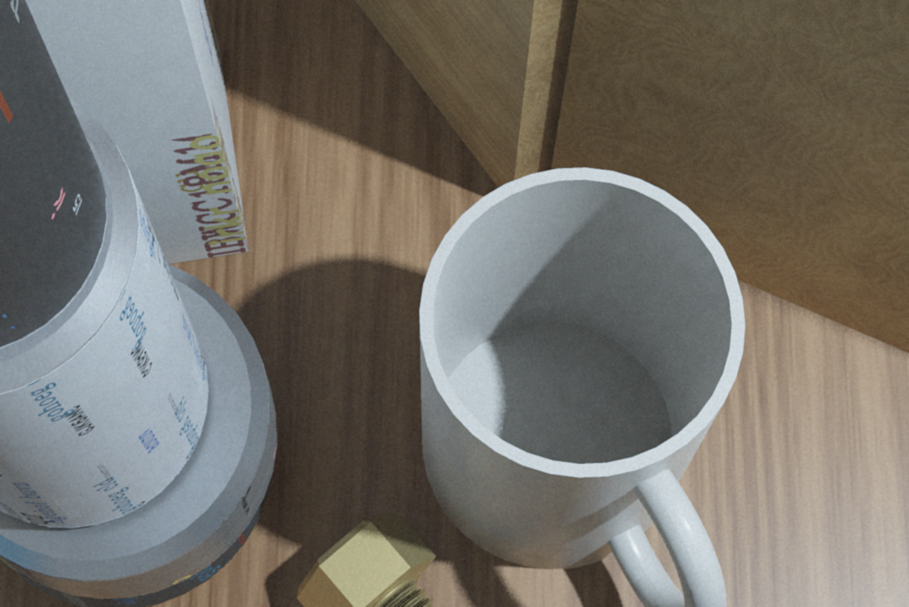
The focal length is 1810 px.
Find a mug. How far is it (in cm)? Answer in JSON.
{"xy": [579, 374], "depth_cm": 52.6}
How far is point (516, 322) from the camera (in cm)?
52.6
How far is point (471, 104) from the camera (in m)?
0.518
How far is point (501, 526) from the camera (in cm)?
47.4
